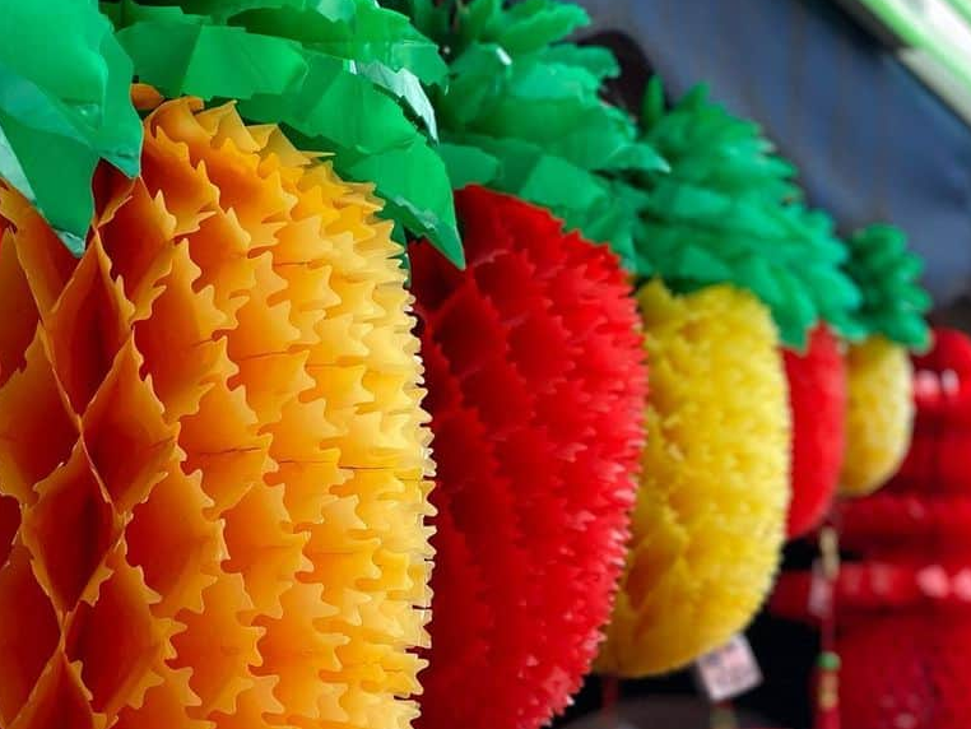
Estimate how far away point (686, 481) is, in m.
1.341
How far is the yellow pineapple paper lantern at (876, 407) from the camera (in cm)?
177.6
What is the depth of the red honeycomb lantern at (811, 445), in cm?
160.3
